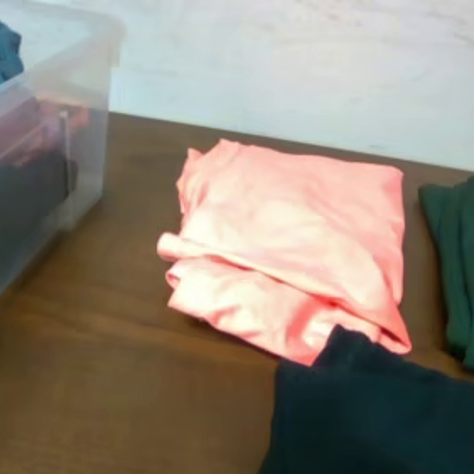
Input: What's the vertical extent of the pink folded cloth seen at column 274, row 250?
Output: Its top is 3 centimeters up.
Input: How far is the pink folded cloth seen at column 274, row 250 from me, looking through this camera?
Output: Close to 38 centimeters.
